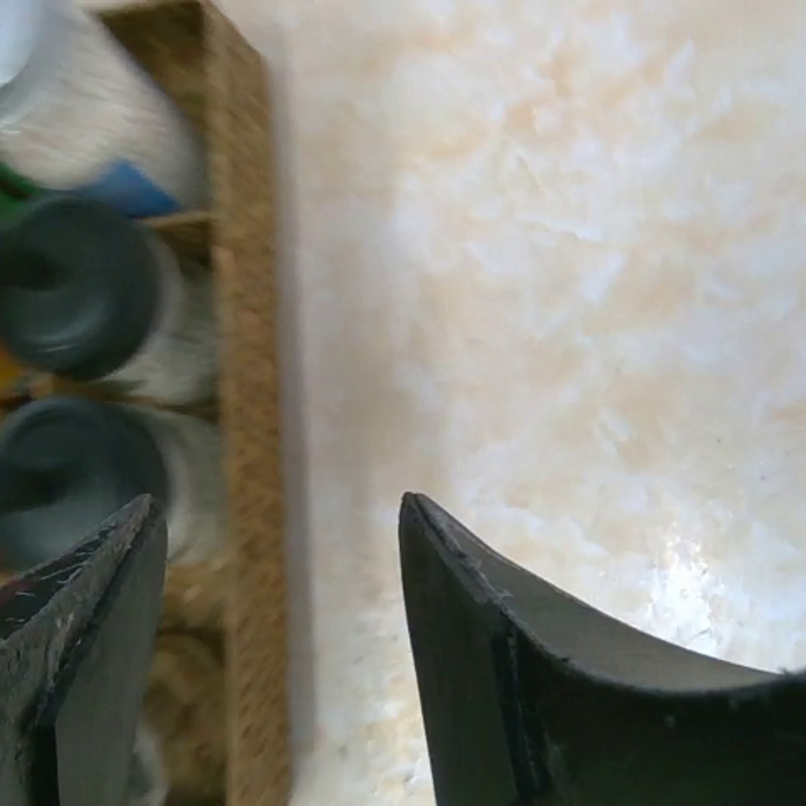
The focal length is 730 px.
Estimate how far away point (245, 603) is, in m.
0.275
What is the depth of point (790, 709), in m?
0.039
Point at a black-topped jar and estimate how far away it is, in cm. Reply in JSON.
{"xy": [99, 306], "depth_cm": 23.9}
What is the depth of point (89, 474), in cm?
22.9
